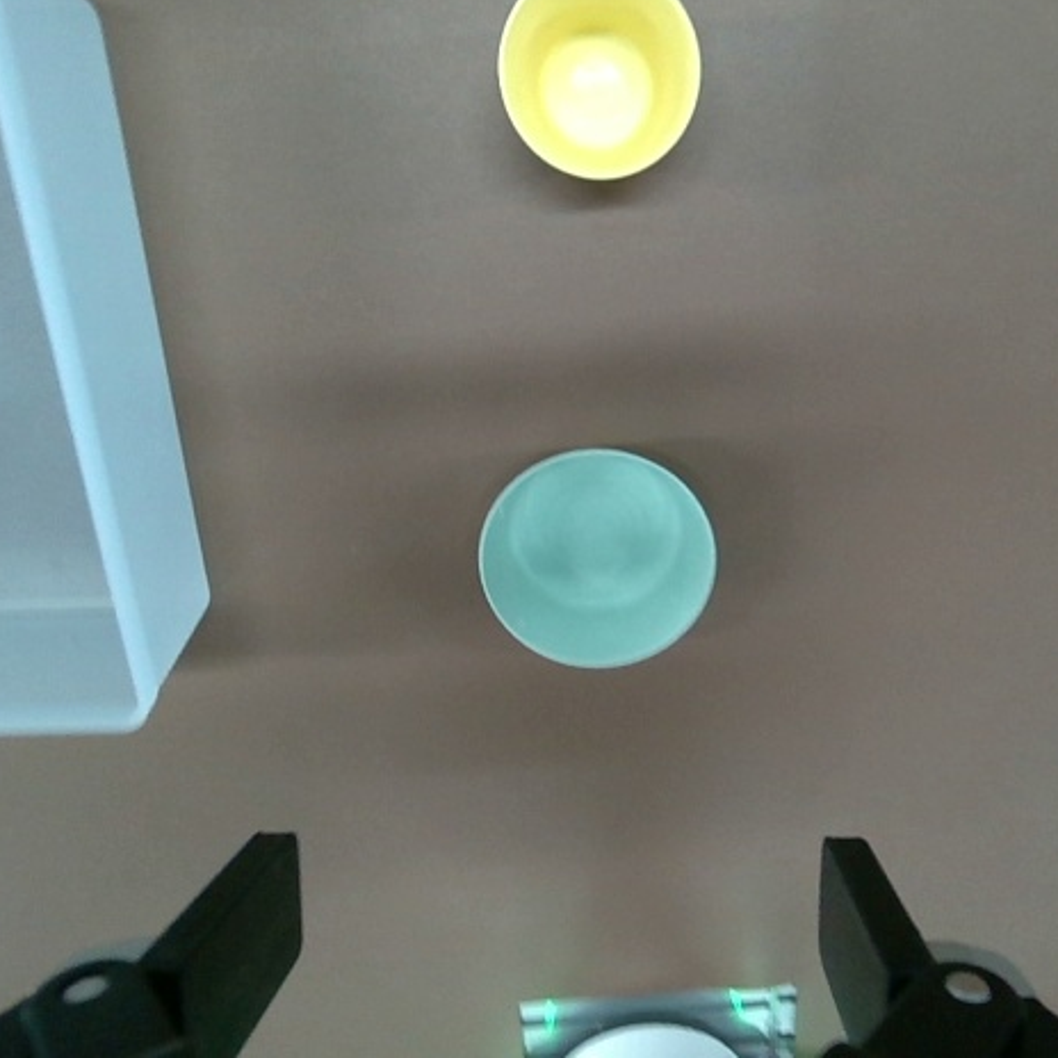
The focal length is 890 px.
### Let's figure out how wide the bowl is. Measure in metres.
Looks like 0.127 metres.

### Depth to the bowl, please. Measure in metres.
Around 0.502 metres.

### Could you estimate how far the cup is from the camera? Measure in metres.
Approximately 0.407 metres.

